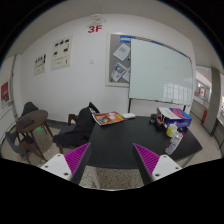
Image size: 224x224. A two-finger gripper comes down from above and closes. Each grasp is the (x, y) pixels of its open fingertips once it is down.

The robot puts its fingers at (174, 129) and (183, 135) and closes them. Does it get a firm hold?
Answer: Yes

